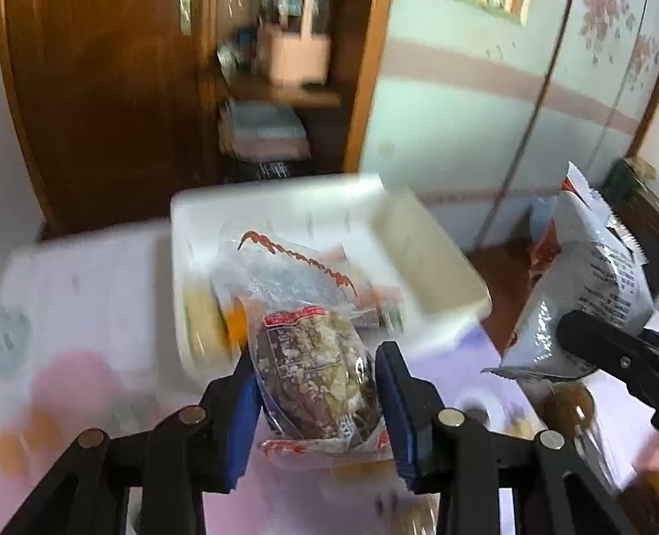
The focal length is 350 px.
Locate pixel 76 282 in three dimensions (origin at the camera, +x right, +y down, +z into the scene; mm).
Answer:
(-348, 22, 386)

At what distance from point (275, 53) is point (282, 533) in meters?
1.016

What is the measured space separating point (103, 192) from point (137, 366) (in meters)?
1.398

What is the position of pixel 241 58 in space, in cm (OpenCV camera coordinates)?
(-29.2, -71.3, 100.0)

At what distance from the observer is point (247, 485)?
0.872 feet

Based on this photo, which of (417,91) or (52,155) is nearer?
(417,91)

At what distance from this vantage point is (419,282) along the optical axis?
18.20 inches

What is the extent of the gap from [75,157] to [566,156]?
2307 millimetres

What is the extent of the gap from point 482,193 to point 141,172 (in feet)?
4.924

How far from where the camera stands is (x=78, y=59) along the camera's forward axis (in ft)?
2.945

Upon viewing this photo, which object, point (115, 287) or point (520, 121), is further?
point (520, 121)

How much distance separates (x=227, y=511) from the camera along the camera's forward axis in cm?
24.4

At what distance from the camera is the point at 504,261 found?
1.628 meters

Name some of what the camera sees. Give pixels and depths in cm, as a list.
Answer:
- white box (431, 271): 44.1 cm
- chip bag (583, 288): 12.5 cm

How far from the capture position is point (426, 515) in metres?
0.241

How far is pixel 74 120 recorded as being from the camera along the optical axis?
1.060m

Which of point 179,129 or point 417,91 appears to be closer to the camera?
point 417,91

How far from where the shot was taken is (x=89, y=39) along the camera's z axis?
2.826 ft
